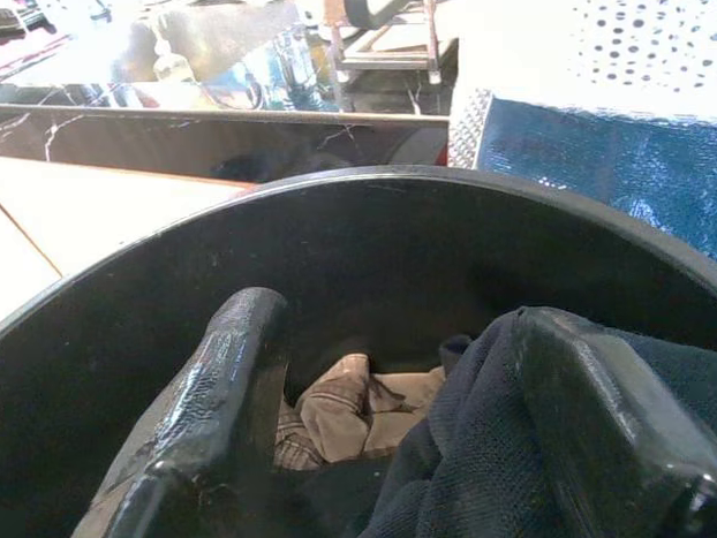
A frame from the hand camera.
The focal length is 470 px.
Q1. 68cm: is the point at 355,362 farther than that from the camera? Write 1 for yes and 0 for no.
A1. 0

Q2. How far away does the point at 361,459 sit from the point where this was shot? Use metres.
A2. 0.253m

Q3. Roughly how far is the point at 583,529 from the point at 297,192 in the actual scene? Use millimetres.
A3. 193mm

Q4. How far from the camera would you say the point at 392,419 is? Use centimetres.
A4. 27.5cm

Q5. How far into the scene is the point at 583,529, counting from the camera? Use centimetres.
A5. 7.1cm

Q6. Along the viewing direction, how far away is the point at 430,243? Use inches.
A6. 9.1in

